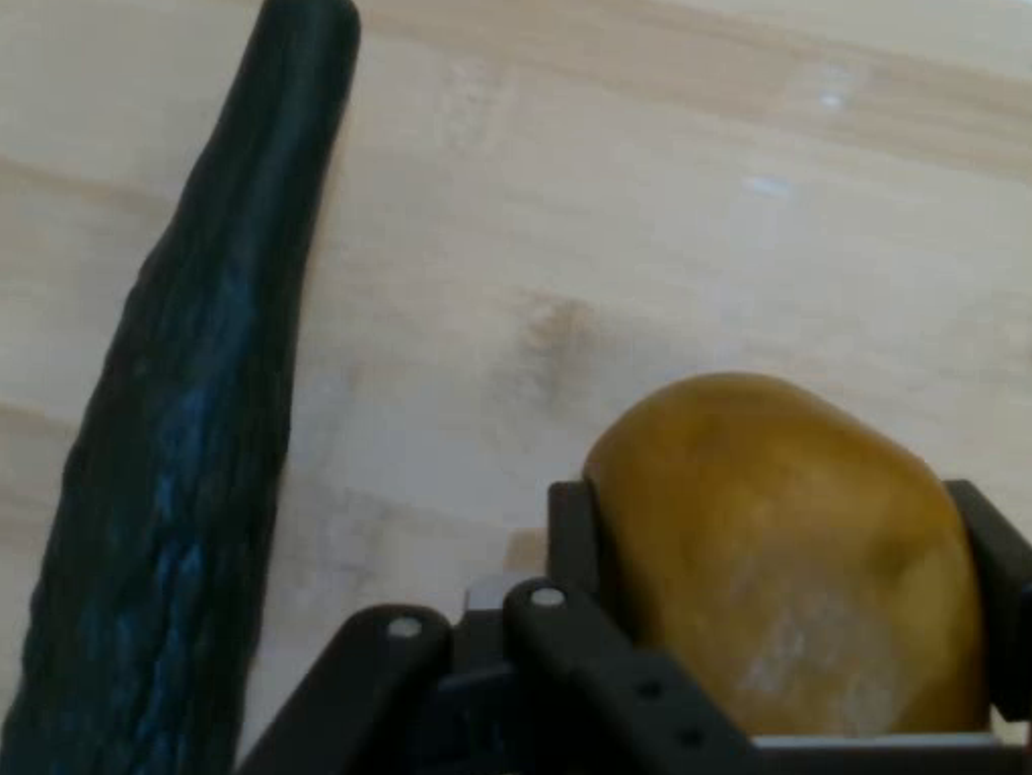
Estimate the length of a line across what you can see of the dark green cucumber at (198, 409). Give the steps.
Actual size ≈ 3.2 cm
Opposite edges: (95, 386), (289, 430)
Size in the image = √((289 - 95)² + (430 - 386)²) = 199 px
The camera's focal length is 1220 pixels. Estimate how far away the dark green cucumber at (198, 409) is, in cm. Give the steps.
Depth = focal length · actual size / size in the image = 1220 · 3.2 / 199 = 19.6 cm
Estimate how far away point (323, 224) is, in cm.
24.4
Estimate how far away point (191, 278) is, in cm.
20.2
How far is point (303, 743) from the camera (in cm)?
11.1
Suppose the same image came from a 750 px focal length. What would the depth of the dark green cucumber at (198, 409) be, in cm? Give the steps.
Depth = focal length · actual size / size in the image = 750 · 3.2 / 199 = 12.1 cm
